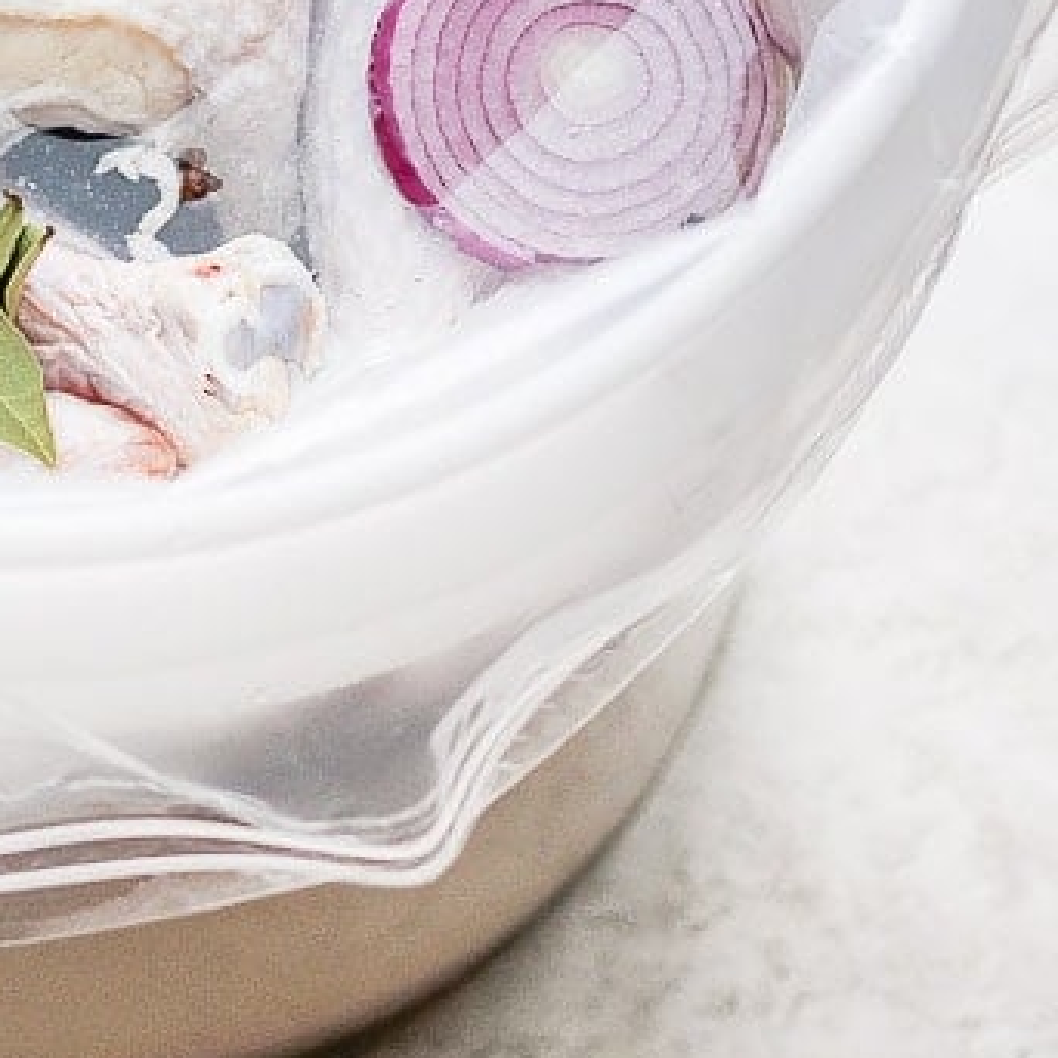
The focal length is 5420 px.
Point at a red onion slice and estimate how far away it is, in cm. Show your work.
Position in the image: (573, 75)
Endpoints: (375, 134), (762, 20)
Size in pixels = √((762 − 375)² + (134 − 20)²) = 403 px
True size ≈ 7.3 cm
Distance = focal length × true size / size in pixels = 5420 × 7.3 / 403 = 98.2 cm
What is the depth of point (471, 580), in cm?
84.1
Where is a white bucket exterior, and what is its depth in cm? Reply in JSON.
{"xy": [91, 976], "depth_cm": 95.0}
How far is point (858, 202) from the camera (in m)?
0.857
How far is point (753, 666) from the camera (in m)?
1.088
